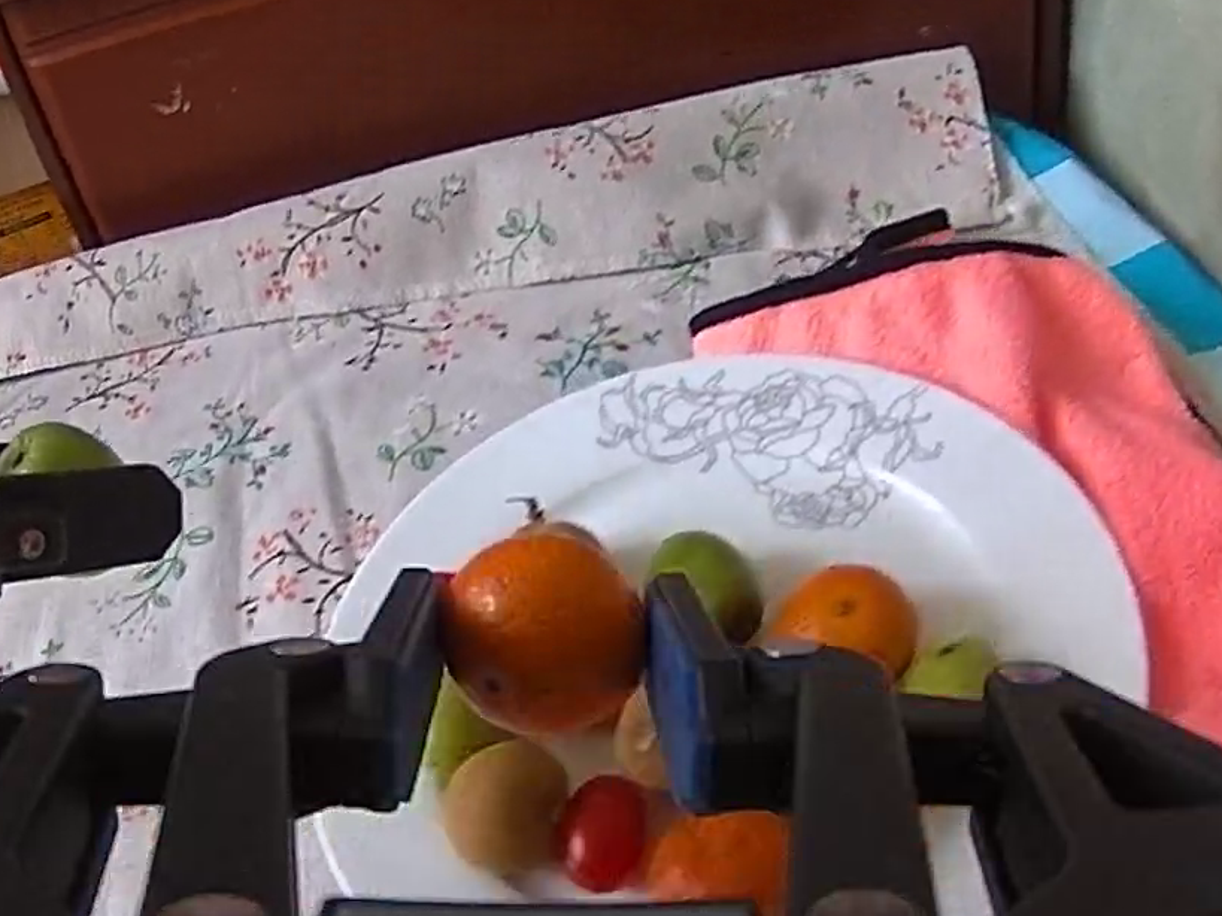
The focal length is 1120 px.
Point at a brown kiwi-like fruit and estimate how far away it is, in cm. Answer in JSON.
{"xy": [505, 804], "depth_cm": 22.2}
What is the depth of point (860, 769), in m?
0.07
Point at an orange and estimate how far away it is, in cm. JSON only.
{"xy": [542, 628], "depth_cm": 12.8}
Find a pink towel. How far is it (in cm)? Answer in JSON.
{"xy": [1151, 469], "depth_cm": 25.4}
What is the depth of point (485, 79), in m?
0.44
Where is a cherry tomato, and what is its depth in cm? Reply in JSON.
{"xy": [602, 830], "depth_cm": 21.8}
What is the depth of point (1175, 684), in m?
0.22
